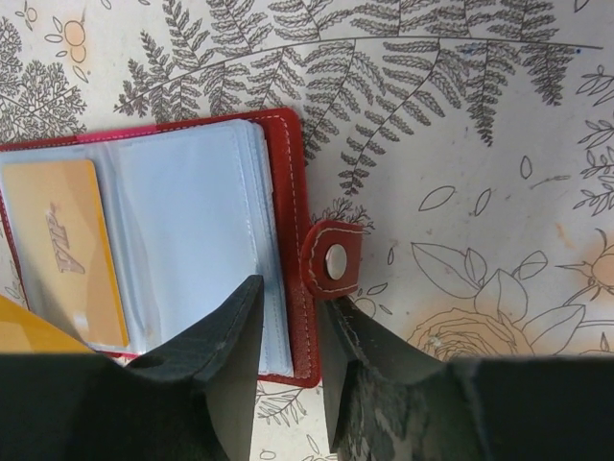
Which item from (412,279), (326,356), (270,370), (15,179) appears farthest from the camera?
(15,179)

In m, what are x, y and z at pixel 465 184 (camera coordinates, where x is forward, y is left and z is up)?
(0.129, -0.049, 0.014)

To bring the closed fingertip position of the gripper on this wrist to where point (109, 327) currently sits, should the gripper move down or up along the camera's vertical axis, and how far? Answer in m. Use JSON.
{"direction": "down", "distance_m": 0.024}

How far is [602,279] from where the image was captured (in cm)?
12.3

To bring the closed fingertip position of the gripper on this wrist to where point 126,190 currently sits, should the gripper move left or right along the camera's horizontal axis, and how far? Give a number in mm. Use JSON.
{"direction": "left", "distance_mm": 68}

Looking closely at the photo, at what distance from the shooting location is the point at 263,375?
17.1 centimetres

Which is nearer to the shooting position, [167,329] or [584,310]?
[584,310]

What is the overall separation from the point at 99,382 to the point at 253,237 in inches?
4.63

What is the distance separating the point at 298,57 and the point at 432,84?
44 millimetres

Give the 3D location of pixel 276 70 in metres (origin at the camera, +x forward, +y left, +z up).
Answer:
(0.141, 0.010, 0.054)

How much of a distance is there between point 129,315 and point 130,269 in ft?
0.075

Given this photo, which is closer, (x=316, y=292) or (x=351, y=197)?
(x=316, y=292)

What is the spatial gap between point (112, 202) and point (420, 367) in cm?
14.6

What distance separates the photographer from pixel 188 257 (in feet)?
0.534

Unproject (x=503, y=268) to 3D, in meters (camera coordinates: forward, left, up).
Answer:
(0.131, -0.061, -0.012)

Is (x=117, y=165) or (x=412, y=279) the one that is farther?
(x=117, y=165)

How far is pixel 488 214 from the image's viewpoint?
0.129m

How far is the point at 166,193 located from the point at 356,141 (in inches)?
2.98

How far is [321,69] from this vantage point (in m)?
0.136

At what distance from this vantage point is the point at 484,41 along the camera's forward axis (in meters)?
0.120

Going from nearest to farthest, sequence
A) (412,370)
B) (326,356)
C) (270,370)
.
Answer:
(412,370) < (326,356) < (270,370)

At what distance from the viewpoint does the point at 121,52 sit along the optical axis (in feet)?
0.525

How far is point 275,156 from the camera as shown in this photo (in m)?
0.144

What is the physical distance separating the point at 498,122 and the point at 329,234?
0.059 m

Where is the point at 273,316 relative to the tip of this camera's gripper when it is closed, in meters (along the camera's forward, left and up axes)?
(0.006, 0.006, -0.012)

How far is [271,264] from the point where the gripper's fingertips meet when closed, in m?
0.010

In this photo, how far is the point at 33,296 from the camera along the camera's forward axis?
0.204 m
